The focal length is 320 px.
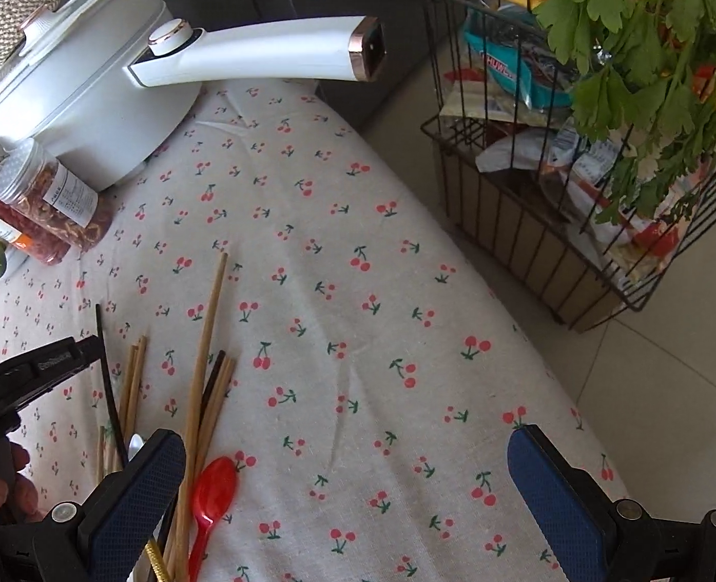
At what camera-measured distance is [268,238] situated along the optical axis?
0.871 feet

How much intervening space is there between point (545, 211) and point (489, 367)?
0.770 feet

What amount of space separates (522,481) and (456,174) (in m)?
0.397

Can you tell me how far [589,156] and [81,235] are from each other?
0.455 m

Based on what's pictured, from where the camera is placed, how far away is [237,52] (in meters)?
0.209

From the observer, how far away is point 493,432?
18.2cm

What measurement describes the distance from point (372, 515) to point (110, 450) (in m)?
0.198

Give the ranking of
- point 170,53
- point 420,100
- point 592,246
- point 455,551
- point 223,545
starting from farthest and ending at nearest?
point 420,100 > point 592,246 > point 170,53 > point 223,545 > point 455,551

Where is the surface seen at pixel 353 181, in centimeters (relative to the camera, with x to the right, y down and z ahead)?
(-0.3, -8.1, 27.1)

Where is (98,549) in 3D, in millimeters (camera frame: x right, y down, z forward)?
(-52, 51, 48)

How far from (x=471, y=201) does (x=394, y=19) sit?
44.9 cm

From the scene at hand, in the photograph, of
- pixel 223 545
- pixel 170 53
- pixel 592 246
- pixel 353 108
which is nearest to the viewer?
pixel 223 545

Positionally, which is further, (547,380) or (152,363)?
(152,363)

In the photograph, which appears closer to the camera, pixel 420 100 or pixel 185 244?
pixel 185 244

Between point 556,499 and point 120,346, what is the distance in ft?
0.987

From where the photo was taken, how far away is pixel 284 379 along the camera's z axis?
0.221 meters

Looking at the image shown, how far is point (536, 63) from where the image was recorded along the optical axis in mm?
220

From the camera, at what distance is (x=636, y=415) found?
1.454ft

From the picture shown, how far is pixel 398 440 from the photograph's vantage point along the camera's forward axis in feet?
0.634

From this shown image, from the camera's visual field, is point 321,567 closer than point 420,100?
Yes

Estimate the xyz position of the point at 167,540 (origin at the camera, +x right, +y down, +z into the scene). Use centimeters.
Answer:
(-12.8, 16.5, 18.7)

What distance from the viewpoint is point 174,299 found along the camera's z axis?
26.2 cm

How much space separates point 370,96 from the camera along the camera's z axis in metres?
0.662
